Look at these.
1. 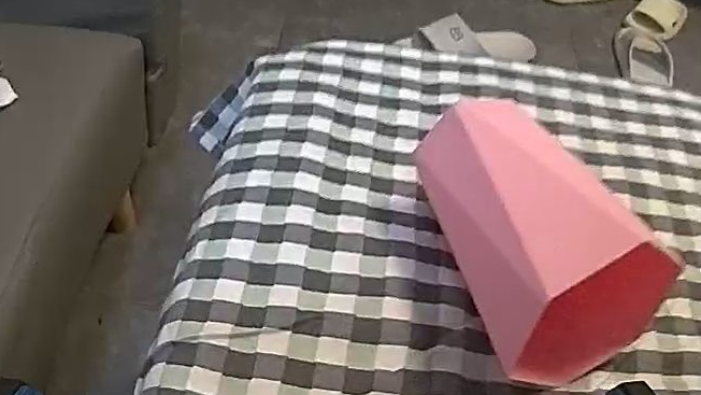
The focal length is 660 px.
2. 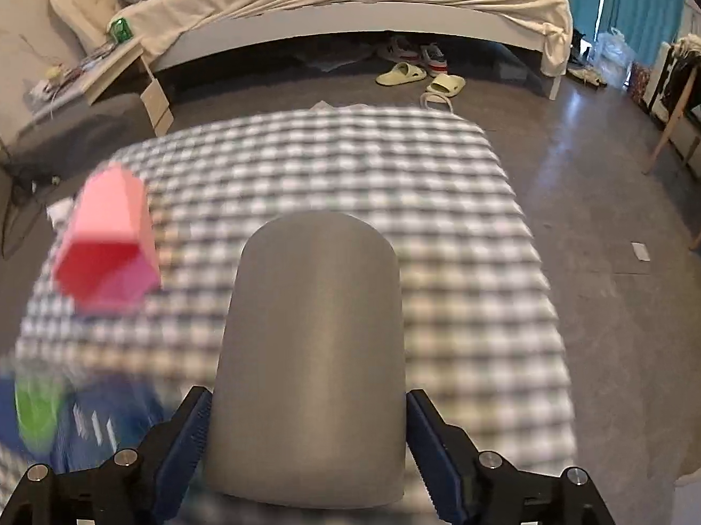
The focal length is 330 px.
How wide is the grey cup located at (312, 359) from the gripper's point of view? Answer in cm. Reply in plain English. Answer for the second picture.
From the image, the width of the grey cup located at (312, 359) is estimated at 6.5 cm.

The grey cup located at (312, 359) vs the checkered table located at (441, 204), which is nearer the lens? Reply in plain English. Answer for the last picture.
Of the checkered table located at (441, 204) and the grey cup located at (312, 359), the one nearer the lens is the grey cup.

